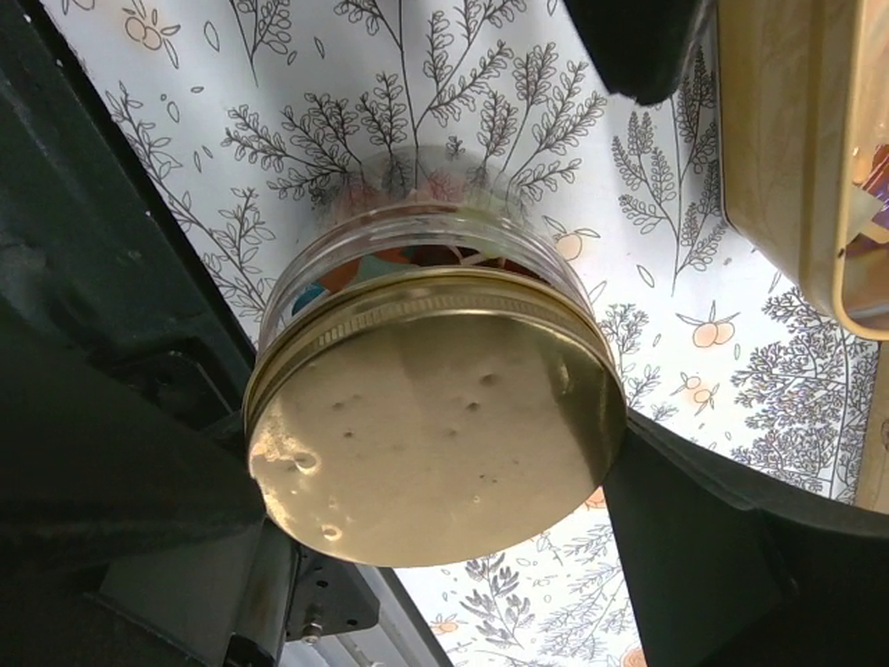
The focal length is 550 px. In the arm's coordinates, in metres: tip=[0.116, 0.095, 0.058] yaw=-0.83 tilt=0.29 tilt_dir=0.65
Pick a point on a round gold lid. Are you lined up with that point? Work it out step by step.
Round gold lid: pixel (439, 413)
Going straight down, the gripper lands at: (440, 409)
Gap right in the picture ~ 0.000 m
Gap up in the picture ~ 0.025 m
Picture right, in the arm's axes = (cos(yaw), sin(yaw)) = (cos(-0.83), sin(-0.83)) = (0.675, -0.738)
Picture up, in the arm's axes = (-sin(yaw), cos(yaw)) = (0.738, 0.675)
Move = gap right * picture right + gap up * picture up = 0.000 * (0.675, -0.738) + 0.025 * (0.738, 0.675) = (0.018, 0.017) m
Goal = tip + move = (0.116, 0.095) + (0.018, 0.017) = (0.134, 0.112) m
Distance to move = sqrt(0.018**2 + 0.017**2) = 0.025 m
Lined up (within 0.02 m)? 0.025 >= 0.02, so no
